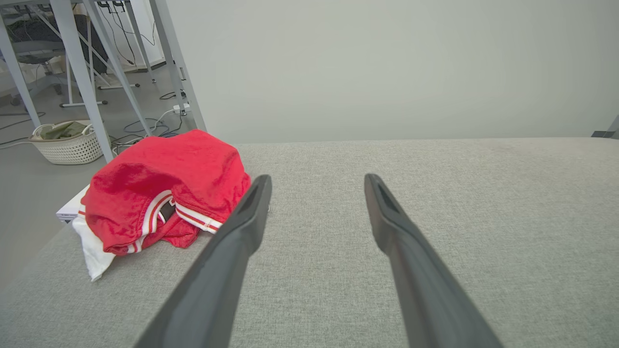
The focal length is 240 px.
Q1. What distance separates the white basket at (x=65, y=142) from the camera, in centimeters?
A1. 100.5

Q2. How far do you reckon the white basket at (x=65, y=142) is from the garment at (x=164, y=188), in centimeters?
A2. 117.8

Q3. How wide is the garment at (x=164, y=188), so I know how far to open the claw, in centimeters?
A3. 13.3

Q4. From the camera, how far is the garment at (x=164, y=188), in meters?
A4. 0.276

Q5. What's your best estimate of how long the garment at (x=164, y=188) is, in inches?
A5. 9.1

